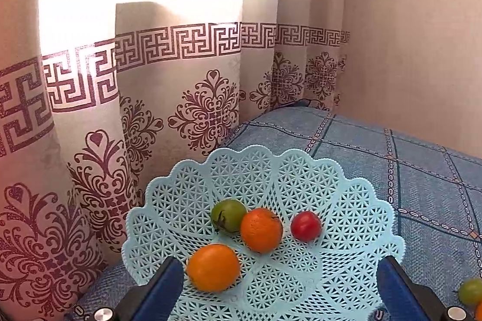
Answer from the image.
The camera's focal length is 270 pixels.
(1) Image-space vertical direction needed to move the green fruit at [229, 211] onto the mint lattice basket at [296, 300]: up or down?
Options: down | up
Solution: down
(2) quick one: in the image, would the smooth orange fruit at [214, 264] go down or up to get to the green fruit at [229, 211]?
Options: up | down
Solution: up
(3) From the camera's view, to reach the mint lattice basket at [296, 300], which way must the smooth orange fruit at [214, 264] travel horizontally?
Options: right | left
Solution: right
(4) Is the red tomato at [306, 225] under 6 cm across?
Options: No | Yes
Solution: Yes
